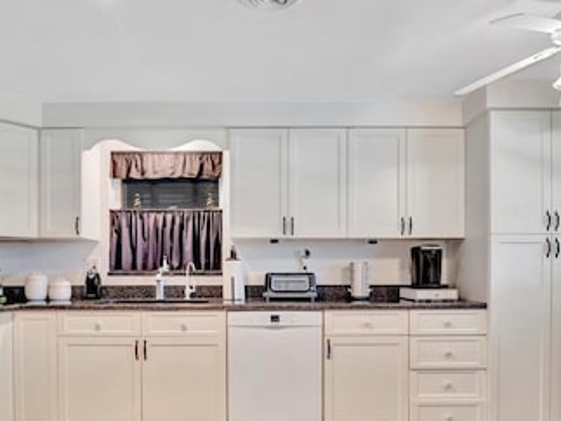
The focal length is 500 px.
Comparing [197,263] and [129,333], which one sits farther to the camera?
[197,263]

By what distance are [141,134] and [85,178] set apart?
1.67 feet

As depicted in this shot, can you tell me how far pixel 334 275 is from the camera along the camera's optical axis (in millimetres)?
3774

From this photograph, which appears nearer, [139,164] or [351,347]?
[351,347]

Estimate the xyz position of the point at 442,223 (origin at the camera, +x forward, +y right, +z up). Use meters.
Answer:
(3.60, 1.14, -0.11)

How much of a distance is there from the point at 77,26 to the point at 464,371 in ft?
9.74

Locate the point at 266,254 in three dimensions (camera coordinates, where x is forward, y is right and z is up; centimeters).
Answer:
(380, -11, -35)

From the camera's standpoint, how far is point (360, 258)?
3802 mm

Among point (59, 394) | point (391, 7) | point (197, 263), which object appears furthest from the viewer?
point (197, 263)

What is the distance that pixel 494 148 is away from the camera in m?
3.30

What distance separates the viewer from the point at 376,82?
3240 millimetres

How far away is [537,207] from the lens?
3.28 meters

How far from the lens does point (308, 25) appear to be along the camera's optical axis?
8.12 feet

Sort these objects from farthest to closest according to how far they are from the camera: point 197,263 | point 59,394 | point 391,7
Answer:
point 197,263, point 59,394, point 391,7

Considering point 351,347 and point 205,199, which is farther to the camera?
point 205,199

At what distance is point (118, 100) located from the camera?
3.50 m

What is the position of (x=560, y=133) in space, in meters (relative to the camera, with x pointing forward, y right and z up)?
(3.34, 1.78, 0.47)

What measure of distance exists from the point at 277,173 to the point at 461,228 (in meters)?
1.36

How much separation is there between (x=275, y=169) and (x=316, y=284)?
2.99 feet

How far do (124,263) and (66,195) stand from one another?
26.3 inches

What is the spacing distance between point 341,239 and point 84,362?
6.42 feet

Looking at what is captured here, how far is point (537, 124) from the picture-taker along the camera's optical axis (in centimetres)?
334

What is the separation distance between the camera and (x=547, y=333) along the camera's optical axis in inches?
125
